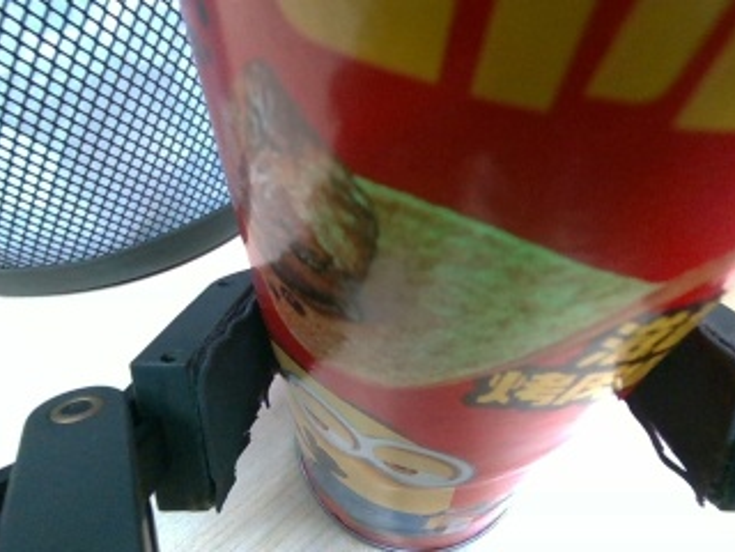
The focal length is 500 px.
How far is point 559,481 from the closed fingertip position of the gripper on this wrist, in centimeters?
6.8

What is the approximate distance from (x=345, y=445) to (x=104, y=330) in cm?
13.1

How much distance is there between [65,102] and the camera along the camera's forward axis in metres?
0.125

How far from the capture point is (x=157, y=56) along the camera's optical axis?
0.425 feet

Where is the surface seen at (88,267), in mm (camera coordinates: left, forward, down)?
(91, 169, -3)

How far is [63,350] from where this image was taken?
0.166 m

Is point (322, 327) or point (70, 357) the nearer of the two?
point (322, 327)

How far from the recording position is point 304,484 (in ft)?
0.458

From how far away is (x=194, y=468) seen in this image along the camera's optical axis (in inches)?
2.83

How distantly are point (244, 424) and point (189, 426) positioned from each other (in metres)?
0.015

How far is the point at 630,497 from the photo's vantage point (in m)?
0.134

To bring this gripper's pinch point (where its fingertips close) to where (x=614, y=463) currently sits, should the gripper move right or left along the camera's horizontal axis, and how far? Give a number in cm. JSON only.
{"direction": "right", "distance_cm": 5.4}

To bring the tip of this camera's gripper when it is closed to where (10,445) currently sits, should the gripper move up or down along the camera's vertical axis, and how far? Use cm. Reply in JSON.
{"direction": "down", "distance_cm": 4.1}

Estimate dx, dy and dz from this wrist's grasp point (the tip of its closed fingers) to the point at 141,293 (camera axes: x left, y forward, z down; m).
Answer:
(0.096, 0.067, -0.002)

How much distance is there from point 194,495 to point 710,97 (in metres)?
0.076

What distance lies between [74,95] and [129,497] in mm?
109

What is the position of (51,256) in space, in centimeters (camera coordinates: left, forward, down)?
(9.7, 16.1, -0.6)

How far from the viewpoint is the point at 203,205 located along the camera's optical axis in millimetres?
174

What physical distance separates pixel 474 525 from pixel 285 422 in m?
0.071

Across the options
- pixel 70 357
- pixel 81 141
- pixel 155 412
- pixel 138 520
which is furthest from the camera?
pixel 70 357

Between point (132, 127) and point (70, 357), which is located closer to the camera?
point (132, 127)

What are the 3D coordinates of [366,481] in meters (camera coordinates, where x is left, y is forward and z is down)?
(0.000, 0.084, 0.035)

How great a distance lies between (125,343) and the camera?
0.550 feet

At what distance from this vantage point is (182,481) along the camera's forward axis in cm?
7.3

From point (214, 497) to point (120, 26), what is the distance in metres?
0.107

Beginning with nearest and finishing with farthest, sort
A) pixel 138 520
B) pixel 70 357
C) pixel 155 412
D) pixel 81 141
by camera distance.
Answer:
pixel 138 520
pixel 155 412
pixel 81 141
pixel 70 357

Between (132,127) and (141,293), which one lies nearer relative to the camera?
(132,127)
